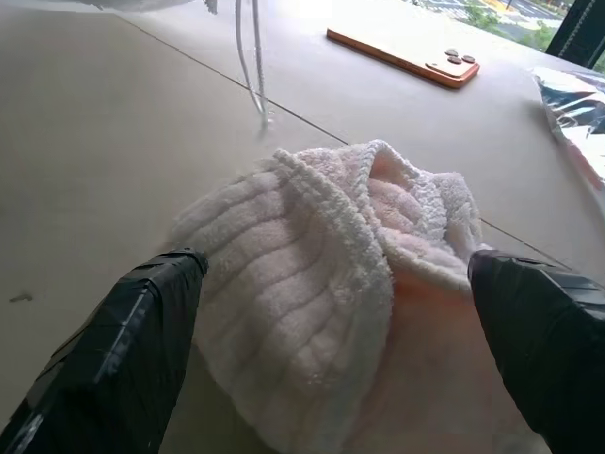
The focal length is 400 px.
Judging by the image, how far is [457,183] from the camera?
18.0 cm

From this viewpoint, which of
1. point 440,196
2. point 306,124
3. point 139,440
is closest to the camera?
point 139,440

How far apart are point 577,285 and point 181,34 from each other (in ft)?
1.333

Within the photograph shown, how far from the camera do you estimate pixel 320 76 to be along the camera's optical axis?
14.55 inches

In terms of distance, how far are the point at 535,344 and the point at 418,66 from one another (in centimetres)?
39.9

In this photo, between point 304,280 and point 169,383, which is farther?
point 304,280

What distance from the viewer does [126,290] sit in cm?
7.1

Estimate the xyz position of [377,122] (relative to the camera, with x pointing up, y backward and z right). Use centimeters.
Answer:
(8.5, -32.1, 6.1)

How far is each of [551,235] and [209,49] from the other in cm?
32.0

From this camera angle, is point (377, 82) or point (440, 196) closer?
point (440, 196)

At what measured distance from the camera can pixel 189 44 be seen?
36.8 cm

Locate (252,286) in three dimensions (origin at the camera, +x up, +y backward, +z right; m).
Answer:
(-0.018, -0.116, -0.015)

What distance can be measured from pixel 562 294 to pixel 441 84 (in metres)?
0.389

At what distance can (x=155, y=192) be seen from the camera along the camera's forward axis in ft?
0.675

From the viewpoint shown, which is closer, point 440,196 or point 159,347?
point 159,347

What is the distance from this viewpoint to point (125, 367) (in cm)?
5.8

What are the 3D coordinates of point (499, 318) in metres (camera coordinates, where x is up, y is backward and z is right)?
(-0.020, -0.087, 0.043)

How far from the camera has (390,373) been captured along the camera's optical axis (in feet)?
0.362

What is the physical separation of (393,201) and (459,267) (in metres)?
0.046

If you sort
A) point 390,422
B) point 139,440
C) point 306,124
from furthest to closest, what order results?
point 306,124
point 390,422
point 139,440

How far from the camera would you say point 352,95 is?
0.352 meters

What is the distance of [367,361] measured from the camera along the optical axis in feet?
0.337

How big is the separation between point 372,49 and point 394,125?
15.4 cm
